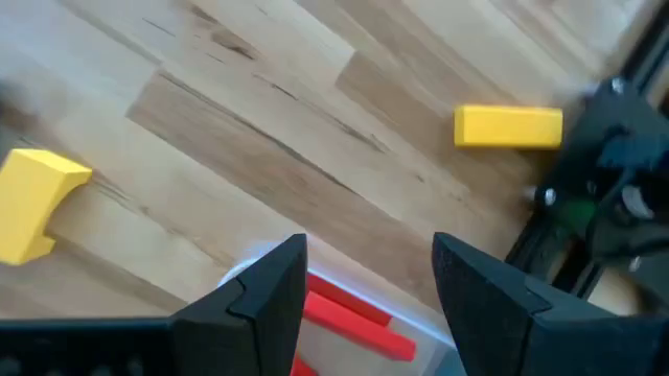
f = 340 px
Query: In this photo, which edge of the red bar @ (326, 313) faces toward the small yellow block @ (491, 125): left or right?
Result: right
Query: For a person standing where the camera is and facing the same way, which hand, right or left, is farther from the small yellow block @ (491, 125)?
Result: left
